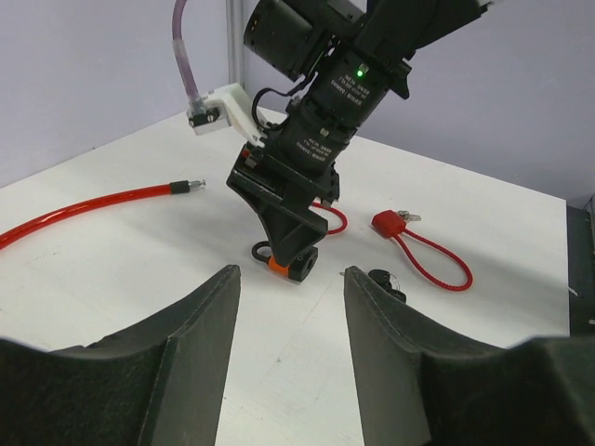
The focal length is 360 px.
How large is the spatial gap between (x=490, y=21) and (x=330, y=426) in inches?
24.05

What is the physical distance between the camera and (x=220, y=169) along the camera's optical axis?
1.863 ft

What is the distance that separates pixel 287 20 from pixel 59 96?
41.8cm

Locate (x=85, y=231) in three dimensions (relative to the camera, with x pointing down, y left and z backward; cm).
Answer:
(0.5, 26.0, -43.5)

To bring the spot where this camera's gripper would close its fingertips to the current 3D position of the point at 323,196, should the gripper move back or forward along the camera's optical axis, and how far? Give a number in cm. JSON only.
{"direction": "forward", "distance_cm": 17.6}

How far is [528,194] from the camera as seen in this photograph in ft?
1.896

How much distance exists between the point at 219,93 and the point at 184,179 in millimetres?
254

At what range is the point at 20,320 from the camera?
1.099 feet

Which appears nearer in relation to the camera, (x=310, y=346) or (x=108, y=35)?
(x=310, y=346)

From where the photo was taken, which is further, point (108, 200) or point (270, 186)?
point (108, 200)

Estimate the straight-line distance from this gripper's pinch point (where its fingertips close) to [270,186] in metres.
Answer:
0.176

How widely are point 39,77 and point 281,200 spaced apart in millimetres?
414

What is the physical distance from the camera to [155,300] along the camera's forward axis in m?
0.363

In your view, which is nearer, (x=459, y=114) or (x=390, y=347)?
(x=390, y=347)

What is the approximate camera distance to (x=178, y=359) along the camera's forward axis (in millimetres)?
76

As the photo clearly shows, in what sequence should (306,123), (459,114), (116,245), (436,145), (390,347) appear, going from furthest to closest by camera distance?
(436,145), (459,114), (116,245), (306,123), (390,347)

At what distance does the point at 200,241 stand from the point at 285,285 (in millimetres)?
123

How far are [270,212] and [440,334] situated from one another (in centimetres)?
26.3

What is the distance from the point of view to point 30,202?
1.541 ft

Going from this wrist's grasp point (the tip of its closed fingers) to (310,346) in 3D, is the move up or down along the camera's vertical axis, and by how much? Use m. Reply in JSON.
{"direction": "down", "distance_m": 0.092}

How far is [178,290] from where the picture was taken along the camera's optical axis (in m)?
0.376

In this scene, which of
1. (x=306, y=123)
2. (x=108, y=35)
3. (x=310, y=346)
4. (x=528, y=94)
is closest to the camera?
(x=306, y=123)

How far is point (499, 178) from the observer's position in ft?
2.176

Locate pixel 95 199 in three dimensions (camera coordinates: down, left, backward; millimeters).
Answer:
(-38, 268, -471)

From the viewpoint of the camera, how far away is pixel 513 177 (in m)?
0.650

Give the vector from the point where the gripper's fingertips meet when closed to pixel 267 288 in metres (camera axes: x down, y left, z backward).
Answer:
(0.046, 0.031, -0.237)

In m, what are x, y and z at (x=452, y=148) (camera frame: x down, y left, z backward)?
(-0.150, -0.288, -0.678)
